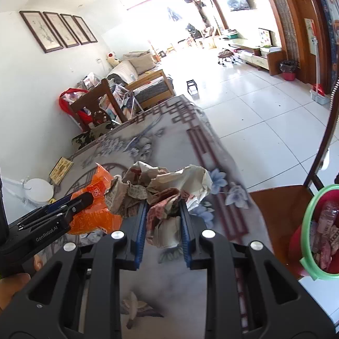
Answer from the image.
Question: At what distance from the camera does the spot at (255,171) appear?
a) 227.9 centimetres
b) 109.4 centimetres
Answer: b

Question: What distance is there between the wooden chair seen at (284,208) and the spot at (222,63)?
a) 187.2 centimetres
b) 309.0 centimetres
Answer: b

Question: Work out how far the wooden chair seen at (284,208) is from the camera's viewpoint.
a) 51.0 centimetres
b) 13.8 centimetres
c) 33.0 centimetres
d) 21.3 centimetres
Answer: a

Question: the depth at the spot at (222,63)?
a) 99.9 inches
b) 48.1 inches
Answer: a

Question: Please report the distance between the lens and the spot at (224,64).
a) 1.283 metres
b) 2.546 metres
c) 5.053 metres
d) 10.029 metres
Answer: b

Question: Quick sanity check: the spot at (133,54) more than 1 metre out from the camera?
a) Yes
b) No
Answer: a

